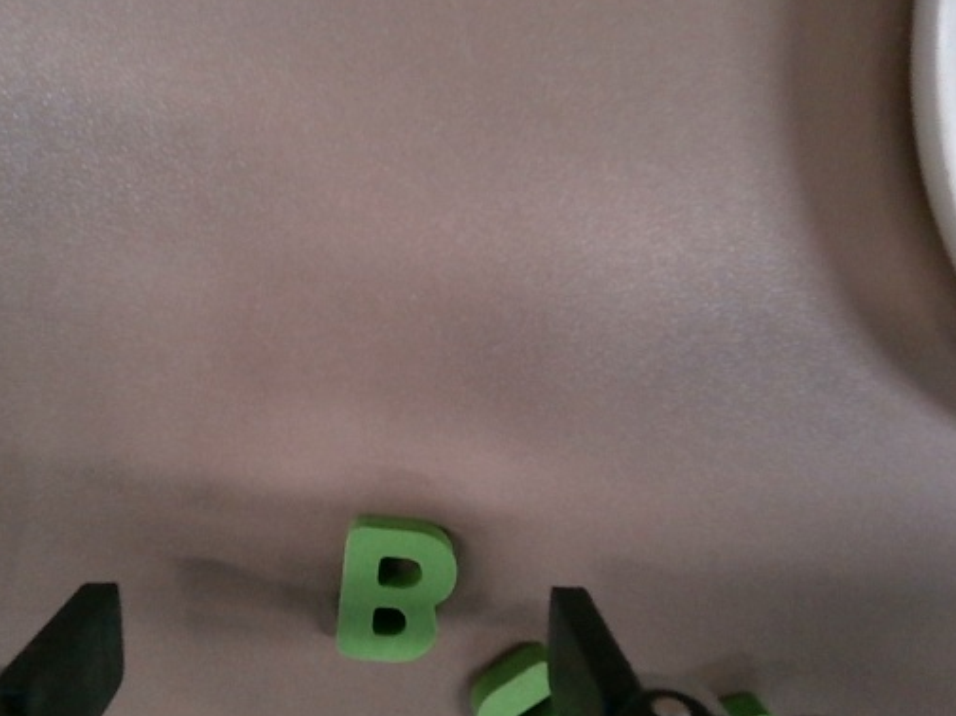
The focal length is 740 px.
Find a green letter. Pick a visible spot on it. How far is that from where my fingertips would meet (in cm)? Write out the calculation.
Where the fingertips would meet: at (334, 628), depth ~ 16.4 cm
Green letter: at (398, 574), depth ~ 16.5 cm
Ahead = object depth - fingertip depth = 16.5 - 16.4 = 0.1 cm
Right of the fingertips ~ 1.4 cm
Down from the fingertips ~ -1.2 cm
Straight-line distance = sqrt(ahead**2 + right**2 + down**2) = sqrt(0.1**2 + 1.4**2 + (-1.2)**2) = 1.8 cm
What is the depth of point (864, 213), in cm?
15.8
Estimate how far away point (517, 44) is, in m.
0.150
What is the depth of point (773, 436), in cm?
16.6
